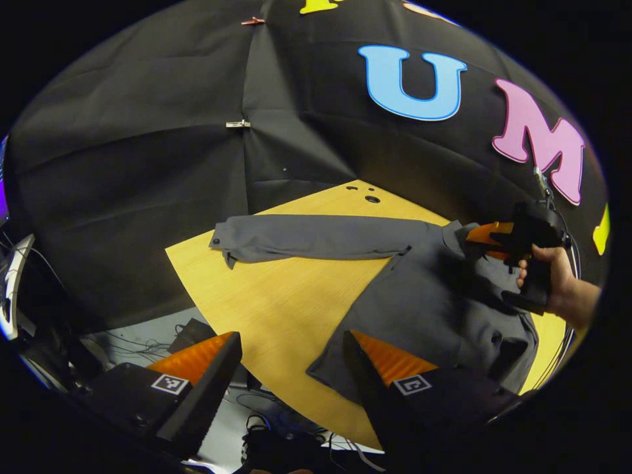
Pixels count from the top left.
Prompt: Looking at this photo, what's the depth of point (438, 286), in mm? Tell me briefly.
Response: The camera sees point (438, 286) at a depth of 352 millimetres.

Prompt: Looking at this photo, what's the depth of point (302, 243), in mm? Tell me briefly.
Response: The camera sees point (302, 243) at a depth of 438 millimetres.

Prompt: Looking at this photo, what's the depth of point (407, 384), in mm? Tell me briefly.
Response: The camera sees point (407, 384) at a depth of 66 millimetres.

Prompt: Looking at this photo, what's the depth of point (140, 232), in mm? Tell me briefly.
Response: The camera sees point (140, 232) at a depth of 633 millimetres.

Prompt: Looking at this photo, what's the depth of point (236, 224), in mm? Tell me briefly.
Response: The camera sees point (236, 224) at a depth of 441 millimetres.

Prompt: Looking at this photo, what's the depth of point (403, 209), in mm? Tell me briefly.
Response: The camera sees point (403, 209) at a depth of 669 millimetres.

